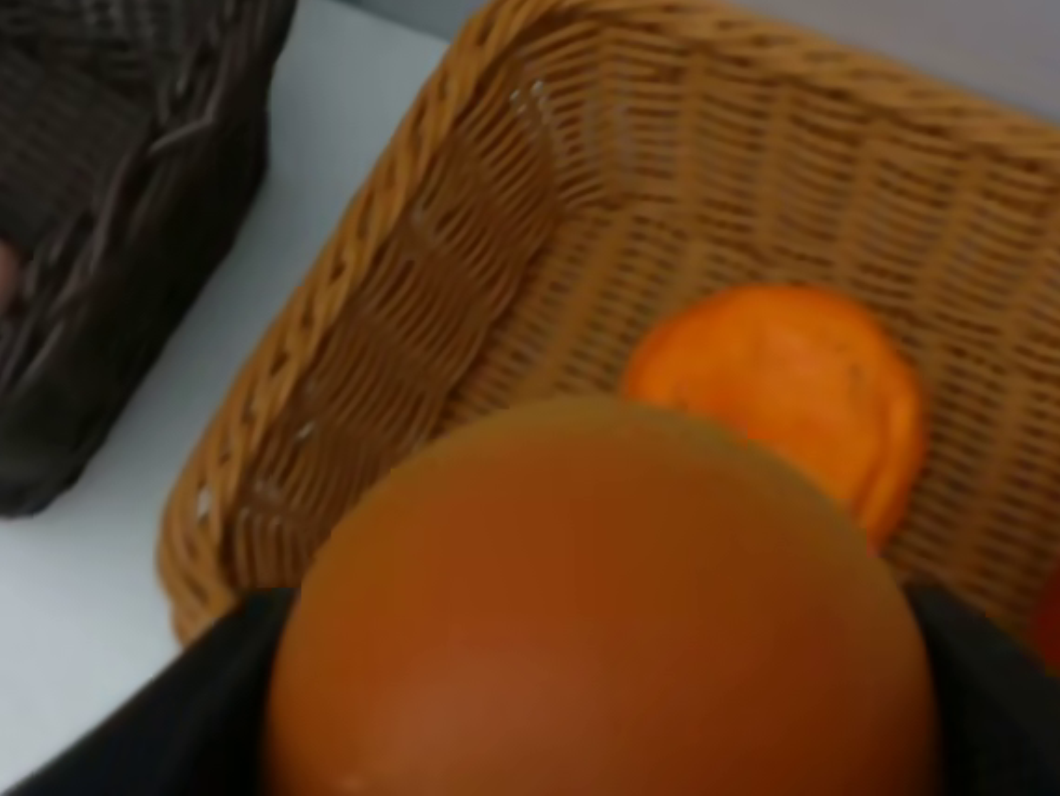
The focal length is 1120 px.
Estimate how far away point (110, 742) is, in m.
0.09
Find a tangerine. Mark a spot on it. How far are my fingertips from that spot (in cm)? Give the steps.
Where the fingertips would meet: at (613, 644), depth: about 12.0 cm
Tangerine: at (783, 387), depth: about 24.9 cm
Forward = object depth - fingertip depth = 24.9 - 12.0 = 12.9 cm
Right of the fingertips: about 4.3 cm
Down from the fingertips: about -2.4 cm
Distance = sqrt(forward^2 + right^2 + down^2) = sqrt(12.9^2 + 4.3^2 + (-2.4)^2) = 13.8 cm
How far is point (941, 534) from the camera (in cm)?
29.9
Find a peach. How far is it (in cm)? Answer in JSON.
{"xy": [597, 618], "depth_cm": 8.4}
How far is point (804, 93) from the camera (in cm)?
28.8
